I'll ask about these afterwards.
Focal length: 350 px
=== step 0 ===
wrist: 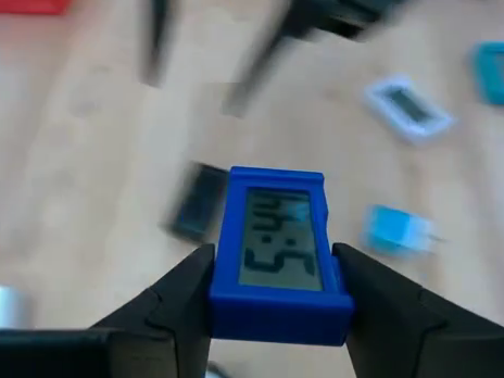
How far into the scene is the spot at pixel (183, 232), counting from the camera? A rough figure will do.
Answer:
approximately 0.25 m
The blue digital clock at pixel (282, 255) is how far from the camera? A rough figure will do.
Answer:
approximately 0.09 m
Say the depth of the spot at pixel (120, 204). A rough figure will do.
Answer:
approximately 0.28 m
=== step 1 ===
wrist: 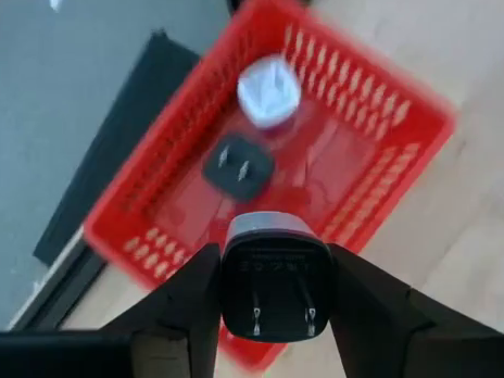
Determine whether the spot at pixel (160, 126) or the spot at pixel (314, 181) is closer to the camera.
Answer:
the spot at pixel (160, 126)
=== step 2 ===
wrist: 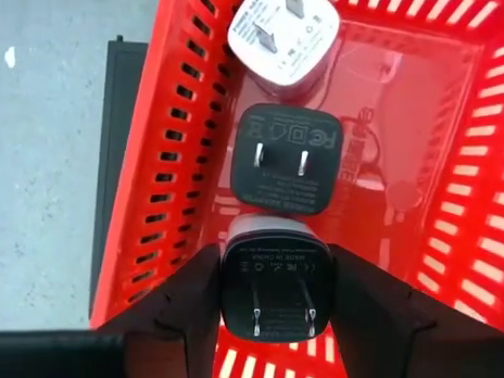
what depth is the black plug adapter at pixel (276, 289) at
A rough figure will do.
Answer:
approximately 0.09 m
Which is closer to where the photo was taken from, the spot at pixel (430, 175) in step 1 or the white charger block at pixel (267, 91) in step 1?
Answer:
the white charger block at pixel (267, 91) in step 1
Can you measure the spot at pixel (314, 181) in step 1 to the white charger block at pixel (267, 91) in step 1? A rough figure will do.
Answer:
approximately 0.06 m
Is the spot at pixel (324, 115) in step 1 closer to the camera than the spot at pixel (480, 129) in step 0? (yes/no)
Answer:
yes
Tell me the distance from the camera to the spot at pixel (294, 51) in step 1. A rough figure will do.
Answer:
approximately 0.19 m
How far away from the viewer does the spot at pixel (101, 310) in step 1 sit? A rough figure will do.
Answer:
approximately 0.22 m
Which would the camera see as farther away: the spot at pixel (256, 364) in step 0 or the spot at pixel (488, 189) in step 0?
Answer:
the spot at pixel (488, 189) in step 0
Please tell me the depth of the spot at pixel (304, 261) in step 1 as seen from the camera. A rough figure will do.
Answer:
approximately 0.09 m
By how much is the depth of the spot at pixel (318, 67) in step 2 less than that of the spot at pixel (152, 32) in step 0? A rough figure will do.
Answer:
0.08 m
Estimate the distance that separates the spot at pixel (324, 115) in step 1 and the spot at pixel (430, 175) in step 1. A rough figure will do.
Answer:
approximately 0.07 m
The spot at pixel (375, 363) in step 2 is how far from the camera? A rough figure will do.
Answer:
approximately 0.07 m
